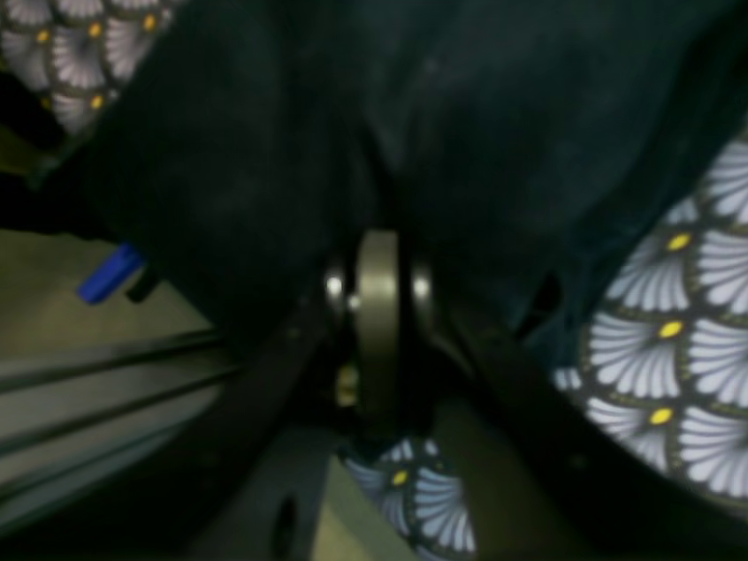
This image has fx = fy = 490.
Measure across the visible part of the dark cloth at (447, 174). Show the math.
Actual size ≈ 21.9 cm
Edges: (57, 174), (698, 174)
Apparent size = 698 - 57 = 641 px
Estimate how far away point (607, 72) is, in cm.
13.8
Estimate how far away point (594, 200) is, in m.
0.142
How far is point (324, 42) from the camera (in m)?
0.158
